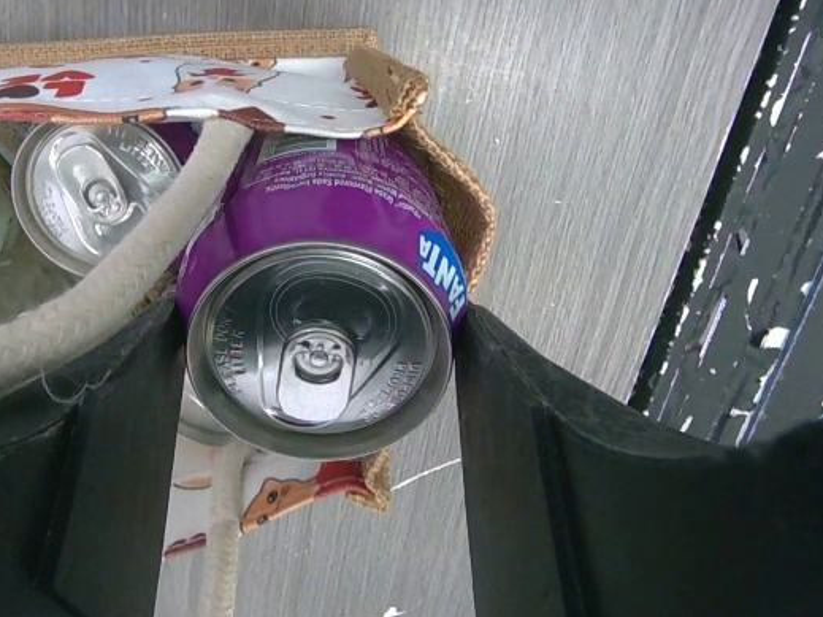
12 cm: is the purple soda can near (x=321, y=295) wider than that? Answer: No.
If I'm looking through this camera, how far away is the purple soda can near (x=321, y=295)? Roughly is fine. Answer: ~12 cm.
